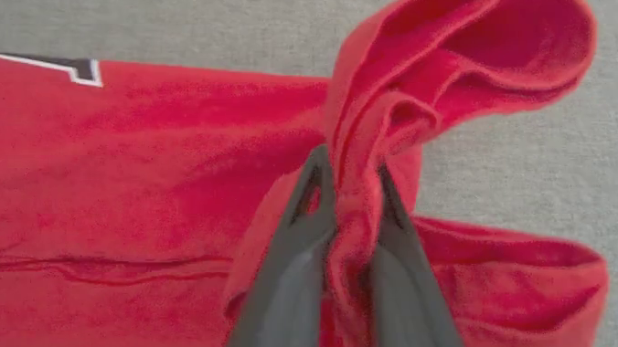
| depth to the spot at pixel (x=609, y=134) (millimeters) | 195 |
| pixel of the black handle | not in this picture |
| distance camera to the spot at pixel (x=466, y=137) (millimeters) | 191 |
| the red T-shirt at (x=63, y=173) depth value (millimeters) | 168 |
